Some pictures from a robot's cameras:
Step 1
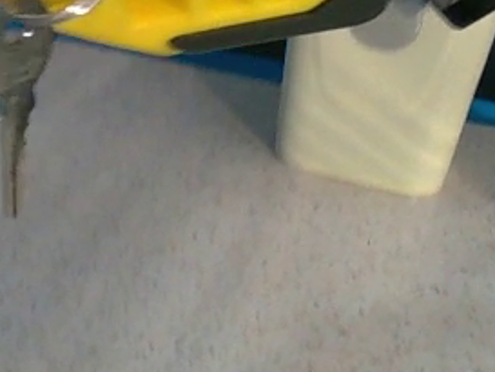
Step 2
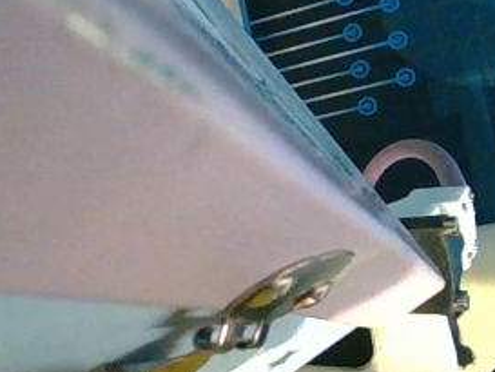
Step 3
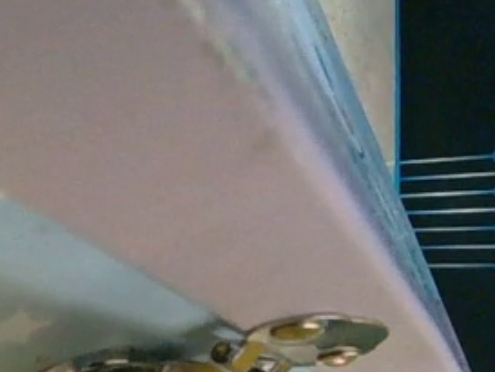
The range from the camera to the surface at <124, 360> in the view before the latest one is 7.4 centimeters.
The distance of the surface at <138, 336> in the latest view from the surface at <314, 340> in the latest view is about 1.9 centimeters.
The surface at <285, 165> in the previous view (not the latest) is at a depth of 6.2 centimeters.
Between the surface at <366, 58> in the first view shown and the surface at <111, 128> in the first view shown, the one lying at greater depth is the surface at <111, 128> in the first view shown.
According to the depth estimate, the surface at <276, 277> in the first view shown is 40.6 centimeters from the camera.
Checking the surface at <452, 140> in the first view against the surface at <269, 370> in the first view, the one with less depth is the surface at <269, 370> in the first view.
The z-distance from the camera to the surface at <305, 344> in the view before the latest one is 12.7 centimeters.
